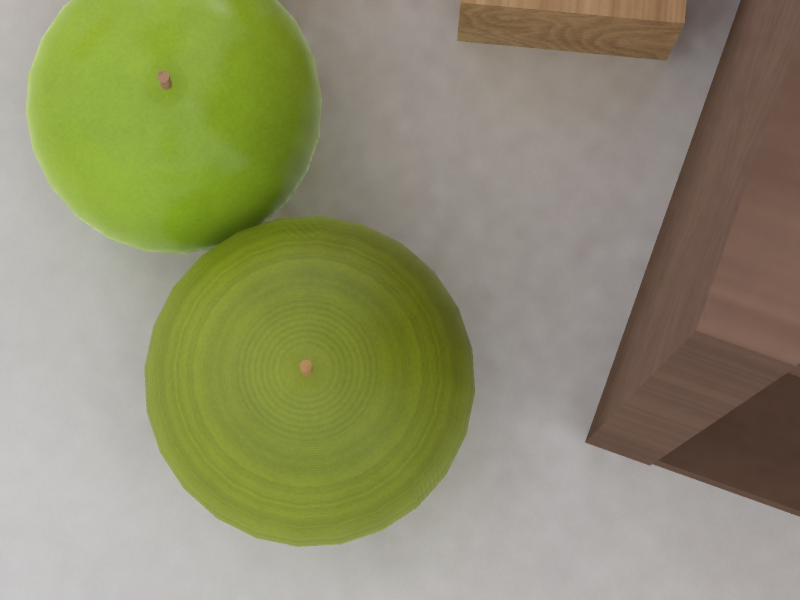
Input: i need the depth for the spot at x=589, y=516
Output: Around 79.5 cm
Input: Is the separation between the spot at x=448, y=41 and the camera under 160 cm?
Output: Yes
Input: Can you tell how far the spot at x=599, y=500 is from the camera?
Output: Around 79.5 cm
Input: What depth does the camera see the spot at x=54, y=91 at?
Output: Around 75.3 cm
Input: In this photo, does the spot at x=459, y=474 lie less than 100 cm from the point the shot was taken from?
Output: Yes
